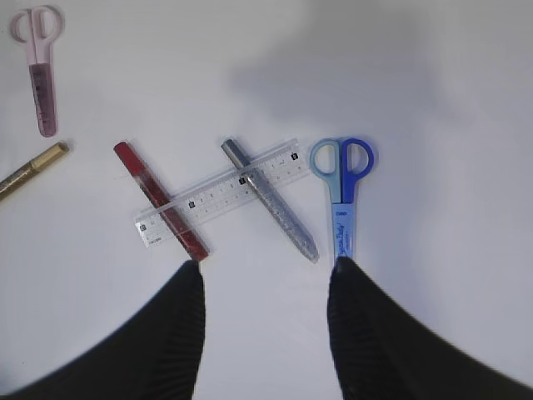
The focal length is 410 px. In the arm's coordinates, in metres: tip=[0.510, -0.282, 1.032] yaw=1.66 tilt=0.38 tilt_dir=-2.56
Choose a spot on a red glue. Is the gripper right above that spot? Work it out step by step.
Red glue: at (159, 199)
Where the gripper would land: (309, 186)
Error right in the picture: about -0.134 m
Error up in the picture: about -0.012 m
Picture right, in the arm's axes = (cos(yaw), sin(yaw)) = (cos(1.66), sin(1.66)) = (-0.089, 0.996)
Picture up, in the arm's axes = (-sin(yaw), cos(yaw)) = (-0.996, -0.089)
Move = error right * picture right + error up * picture up = -0.134 * (-0.089, 0.996) + (-0.012) * (-0.996, -0.089) = (0.024, -0.132) m
Goal = tip + move = (0.510, -0.282) + (0.024, -0.132) = (0.534, -0.414) m
Distance to move = sqrt(0.024^2 + (-0.132)^2) = 0.134 m
Lined up (within 0.02 m)? 0.134 >= 0.02, so no
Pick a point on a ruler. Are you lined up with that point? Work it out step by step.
Ruler: at (218, 194)
Where the gripper would land: (309, 186)
Error right in the picture: about -0.078 m
Error up in the picture: about -0.006 m
Picture right, in the arm's axes = (cos(yaw), sin(yaw)) = (cos(1.66), sin(1.66)) = (-0.089, 0.996)
Picture up, in the arm's axes = (-sin(yaw), cos(yaw)) = (-0.996, -0.089)
Move = error right * picture right + error up * picture up = -0.078 * (-0.089, 0.996) + (-0.006) * (-0.996, -0.089) = (0.013, -0.077) m
Goal = tip + move = (0.510, -0.282) + (0.013, -0.077) = (0.523, -0.359) m
Distance to move = sqrt(0.013^2 + (-0.077)^2) = 0.078 m
Lined up (within 0.02 m)? 0.078 >= 0.02, so no
